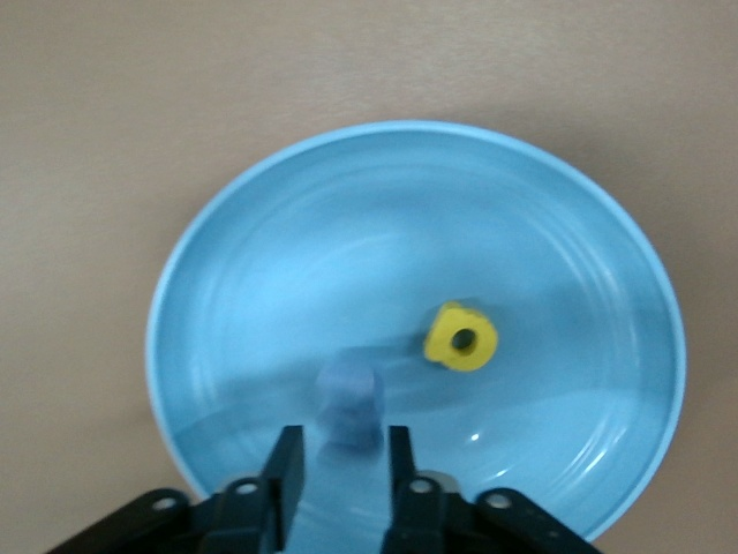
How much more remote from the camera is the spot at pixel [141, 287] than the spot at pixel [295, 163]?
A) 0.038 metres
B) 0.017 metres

A)

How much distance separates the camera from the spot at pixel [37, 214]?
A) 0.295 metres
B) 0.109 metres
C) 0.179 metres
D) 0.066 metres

C)

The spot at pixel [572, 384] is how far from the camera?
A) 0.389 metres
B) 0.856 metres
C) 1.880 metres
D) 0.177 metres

D)

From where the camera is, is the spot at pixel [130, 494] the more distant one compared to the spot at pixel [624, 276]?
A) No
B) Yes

B)

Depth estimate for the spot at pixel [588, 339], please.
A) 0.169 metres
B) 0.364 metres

A)

